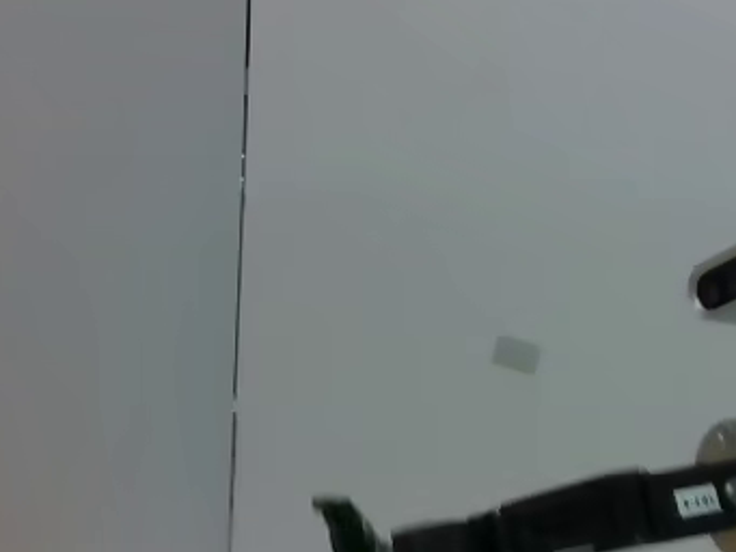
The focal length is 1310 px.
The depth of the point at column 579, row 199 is 83.9cm.
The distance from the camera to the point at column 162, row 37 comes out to 79.3cm.
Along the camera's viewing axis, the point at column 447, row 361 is 86.0cm out.
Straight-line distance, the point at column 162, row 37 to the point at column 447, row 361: 27.1cm.
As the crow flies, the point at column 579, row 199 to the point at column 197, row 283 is 24.9cm.
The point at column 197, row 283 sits 84.5cm from the camera.
